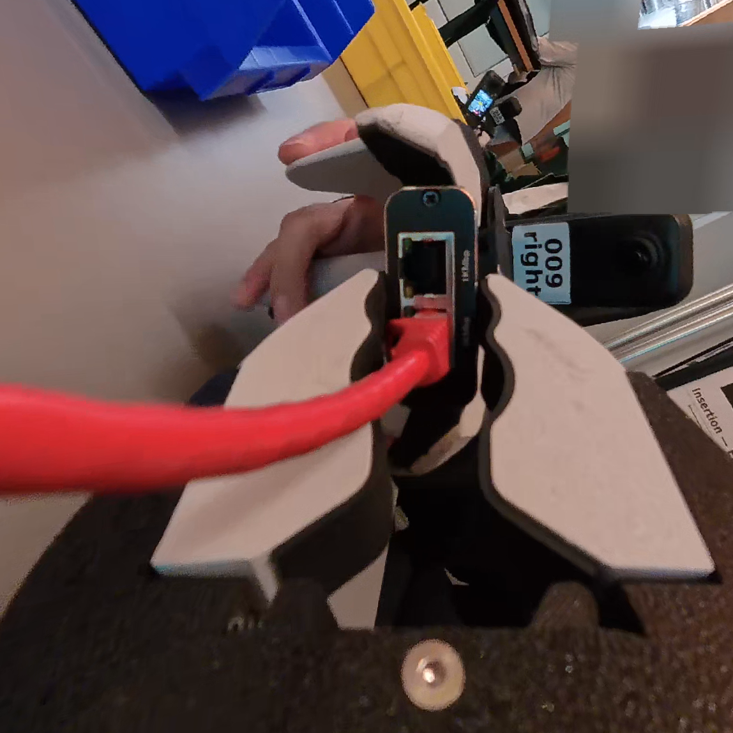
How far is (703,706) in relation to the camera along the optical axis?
0.151ft

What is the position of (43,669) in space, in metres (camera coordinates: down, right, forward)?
(0.030, -0.032, 0.061)

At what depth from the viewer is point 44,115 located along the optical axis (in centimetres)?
21.3

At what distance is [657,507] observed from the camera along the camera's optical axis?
66mm

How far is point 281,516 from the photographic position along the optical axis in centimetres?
7.2

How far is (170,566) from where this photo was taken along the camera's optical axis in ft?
0.225

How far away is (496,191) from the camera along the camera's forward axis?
21.2cm

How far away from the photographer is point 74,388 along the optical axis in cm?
18.1

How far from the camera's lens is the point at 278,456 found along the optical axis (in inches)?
2.50

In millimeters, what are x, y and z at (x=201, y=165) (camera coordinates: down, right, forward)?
(-114, -87, 290)

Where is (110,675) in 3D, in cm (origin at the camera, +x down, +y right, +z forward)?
(3.1, -2.5, 6.0)

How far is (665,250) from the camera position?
19.9cm
